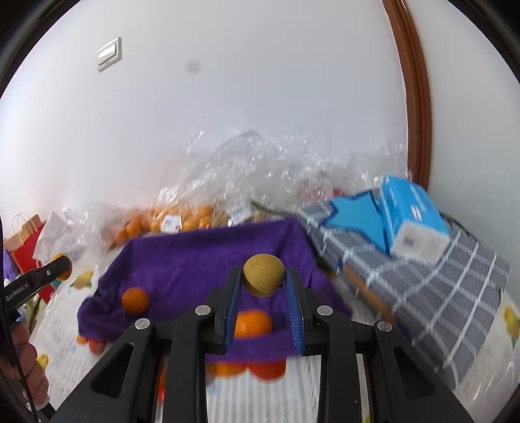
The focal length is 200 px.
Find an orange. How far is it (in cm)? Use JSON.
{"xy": [134, 300], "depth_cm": 21.4}
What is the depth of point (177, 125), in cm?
40.8
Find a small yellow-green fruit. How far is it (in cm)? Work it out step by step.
Pixel: (264, 270)
Edges: (250, 293), (274, 256)
Span in the image = √((274 - 250)² + (293 - 256)²) = 44 px
Real span ≈ 2.8 cm
Depth = focal length · real span / span in the image = 200 · 2.8 / 44 = 12.7 cm
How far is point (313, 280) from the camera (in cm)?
21.4
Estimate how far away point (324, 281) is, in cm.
20.7
